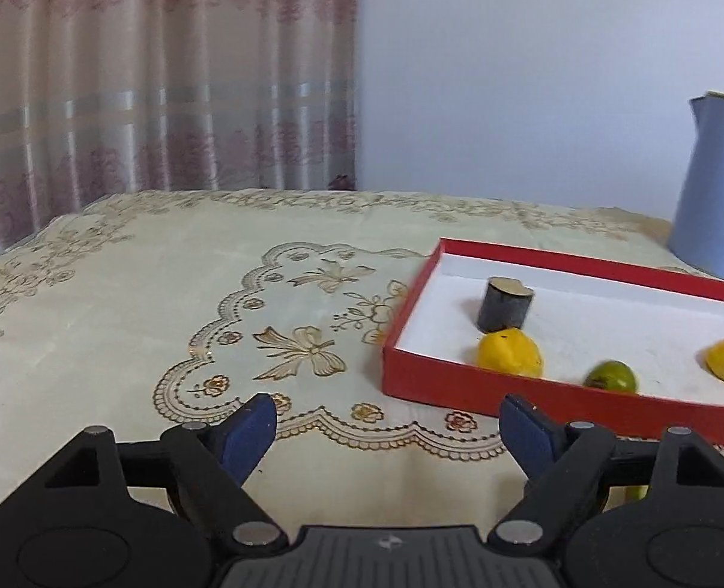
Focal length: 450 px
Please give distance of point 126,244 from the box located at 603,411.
approx. 50.5 cm
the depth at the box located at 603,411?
approx. 21.1 cm
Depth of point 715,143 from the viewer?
approx. 39.2 cm
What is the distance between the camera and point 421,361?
approx. 23.7 cm
